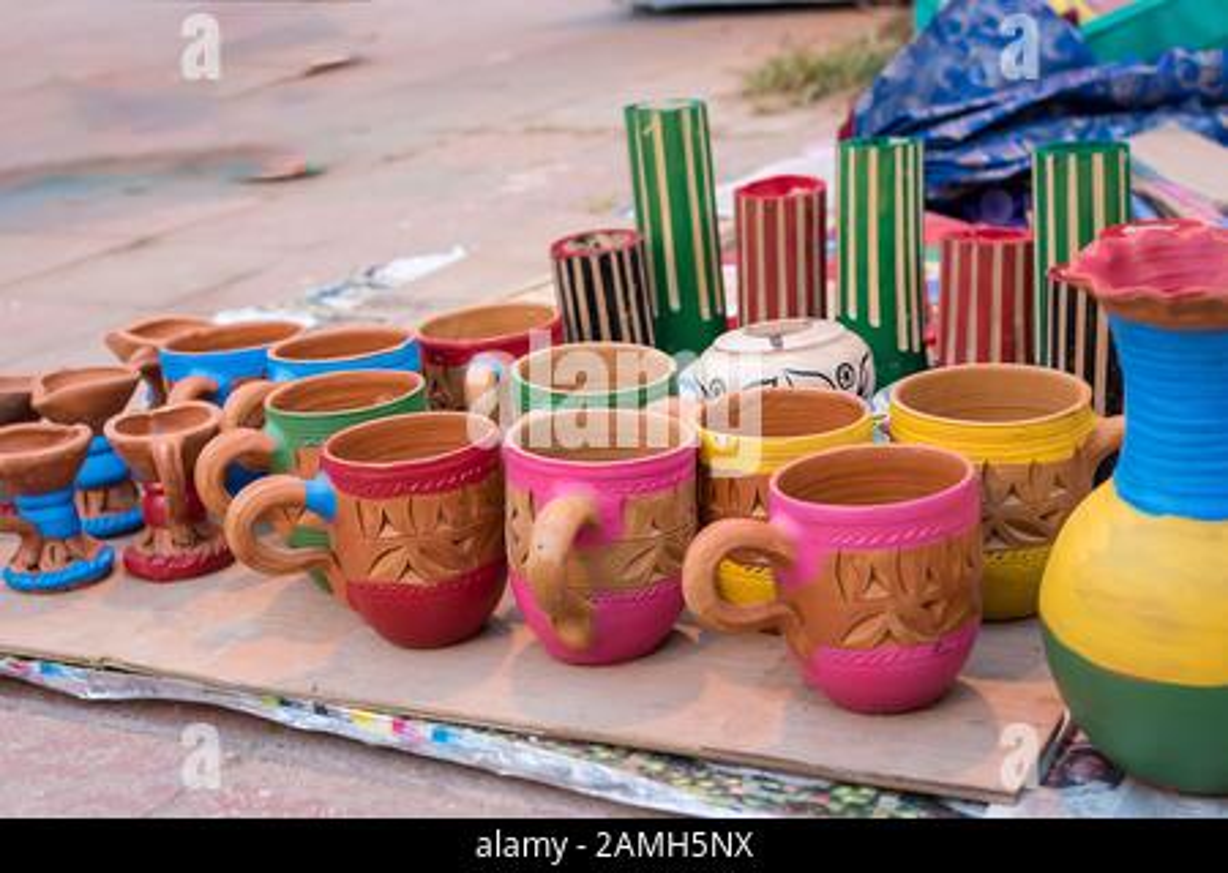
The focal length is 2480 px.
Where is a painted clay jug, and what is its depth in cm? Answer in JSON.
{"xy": [784, 358], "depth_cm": 123.3}
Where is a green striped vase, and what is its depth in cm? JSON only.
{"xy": [678, 222], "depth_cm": 143.3}
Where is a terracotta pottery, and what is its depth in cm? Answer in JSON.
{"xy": [860, 571], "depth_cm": 105.6}
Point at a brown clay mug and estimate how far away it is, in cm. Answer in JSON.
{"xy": [397, 525], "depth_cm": 115.2}
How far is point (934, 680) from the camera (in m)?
1.08
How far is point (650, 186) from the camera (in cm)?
143.3
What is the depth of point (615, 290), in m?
1.39
